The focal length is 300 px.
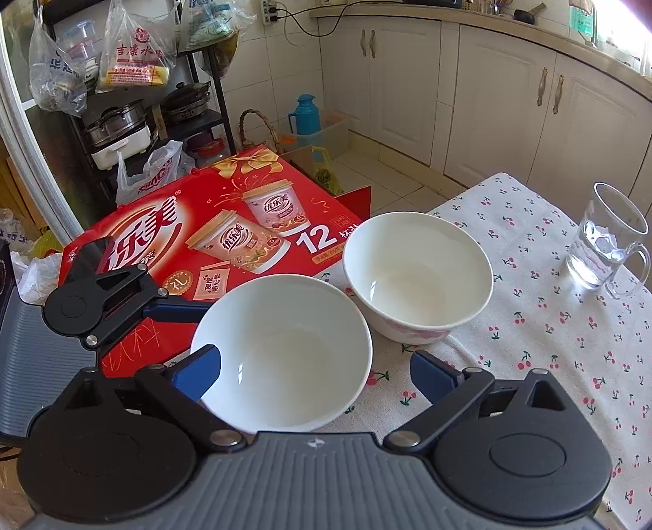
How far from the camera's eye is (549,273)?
0.253m

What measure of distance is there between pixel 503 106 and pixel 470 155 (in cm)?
27.2

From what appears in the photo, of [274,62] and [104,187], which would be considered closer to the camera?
[104,187]

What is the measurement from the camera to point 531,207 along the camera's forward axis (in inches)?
12.66

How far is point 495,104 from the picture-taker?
2.627 ft

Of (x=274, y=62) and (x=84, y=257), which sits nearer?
(x=84, y=257)

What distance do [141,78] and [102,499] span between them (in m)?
1.088

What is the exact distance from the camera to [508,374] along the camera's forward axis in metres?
0.195

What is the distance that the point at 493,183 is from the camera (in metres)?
0.361

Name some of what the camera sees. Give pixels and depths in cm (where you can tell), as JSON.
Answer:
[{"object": "glass mug", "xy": [607, 245]}, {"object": "red gift box", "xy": [204, 237], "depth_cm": 36.8}]

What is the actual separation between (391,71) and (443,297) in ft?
4.207

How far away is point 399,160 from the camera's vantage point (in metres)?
1.374

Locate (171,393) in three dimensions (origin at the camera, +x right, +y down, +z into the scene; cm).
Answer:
(-4.0, 3.1, 7.3)

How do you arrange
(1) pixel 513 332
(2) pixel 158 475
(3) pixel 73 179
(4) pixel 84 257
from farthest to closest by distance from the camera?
(3) pixel 73 179 > (4) pixel 84 257 > (1) pixel 513 332 > (2) pixel 158 475

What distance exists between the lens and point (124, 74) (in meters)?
0.650

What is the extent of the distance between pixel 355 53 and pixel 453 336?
148.7 centimetres

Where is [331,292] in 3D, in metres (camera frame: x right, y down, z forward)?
(0.010, 0.008, 0.196)

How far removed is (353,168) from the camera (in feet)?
4.860
